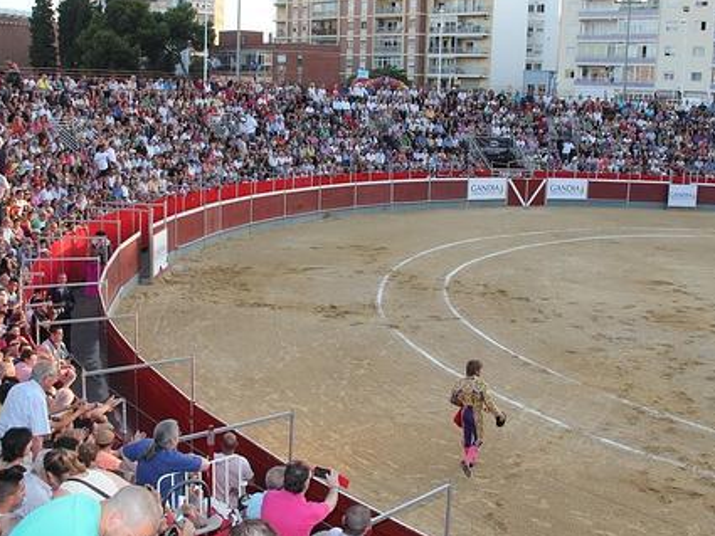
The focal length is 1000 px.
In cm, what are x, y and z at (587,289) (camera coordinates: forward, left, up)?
(2317, -533, -50)

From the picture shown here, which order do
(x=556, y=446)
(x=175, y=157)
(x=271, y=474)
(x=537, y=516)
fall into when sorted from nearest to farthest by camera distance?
(x=271, y=474), (x=537, y=516), (x=556, y=446), (x=175, y=157)

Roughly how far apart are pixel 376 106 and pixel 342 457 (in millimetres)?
34079

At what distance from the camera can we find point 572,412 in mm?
14212

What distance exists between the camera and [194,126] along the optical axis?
3537 centimetres

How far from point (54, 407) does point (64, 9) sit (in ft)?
236

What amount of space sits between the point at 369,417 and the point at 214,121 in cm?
2479

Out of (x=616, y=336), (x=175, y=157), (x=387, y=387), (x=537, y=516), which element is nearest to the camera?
(x=537, y=516)

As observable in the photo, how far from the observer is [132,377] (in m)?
11.9

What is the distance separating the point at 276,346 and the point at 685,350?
23.8 ft

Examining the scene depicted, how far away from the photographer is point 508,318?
791 inches

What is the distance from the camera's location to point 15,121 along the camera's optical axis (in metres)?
25.7

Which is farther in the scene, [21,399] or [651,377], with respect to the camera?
[651,377]

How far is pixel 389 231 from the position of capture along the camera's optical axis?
107 feet

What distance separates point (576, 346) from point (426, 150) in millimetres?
26319

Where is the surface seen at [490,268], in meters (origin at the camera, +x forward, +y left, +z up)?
(25.92, -3.44, 0.00)

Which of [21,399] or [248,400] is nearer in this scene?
[21,399]

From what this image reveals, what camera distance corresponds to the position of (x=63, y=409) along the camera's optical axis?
27.4ft

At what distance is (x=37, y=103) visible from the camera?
2897 centimetres

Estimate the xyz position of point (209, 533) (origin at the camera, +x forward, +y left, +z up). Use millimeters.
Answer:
(6790, 1002, -1799)

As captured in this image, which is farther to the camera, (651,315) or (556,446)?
(651,315)

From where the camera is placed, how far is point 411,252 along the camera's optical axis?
28.1 metres

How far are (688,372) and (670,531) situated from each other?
662 centimetres
